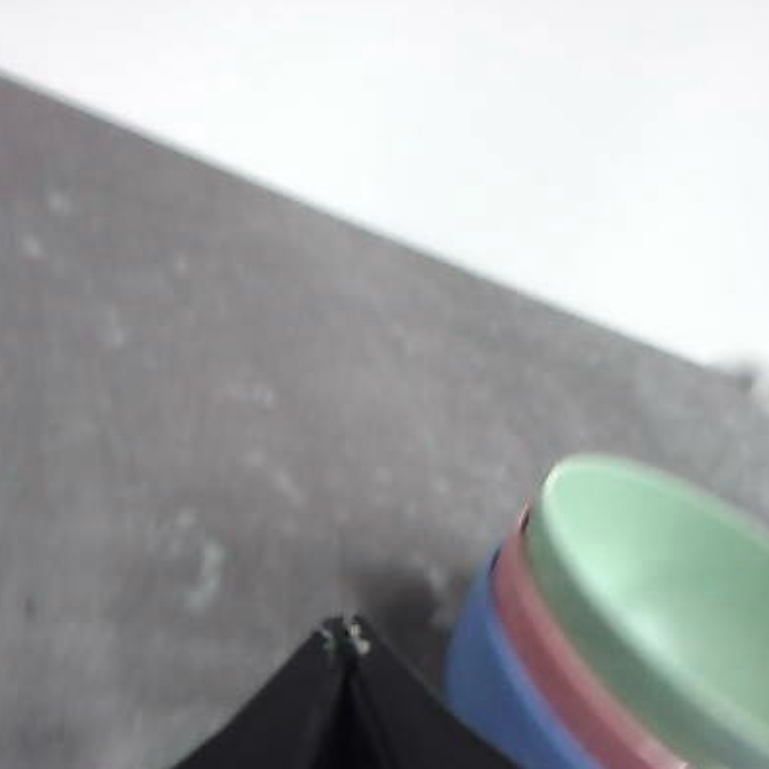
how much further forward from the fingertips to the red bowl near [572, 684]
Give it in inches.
Approximately 3.9 in.

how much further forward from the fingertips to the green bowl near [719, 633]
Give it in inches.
Approximately 8.0 in.

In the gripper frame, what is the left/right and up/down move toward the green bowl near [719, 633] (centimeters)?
Right 15.4 cm and down 12.0 cm.

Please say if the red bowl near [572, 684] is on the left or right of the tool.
Right.

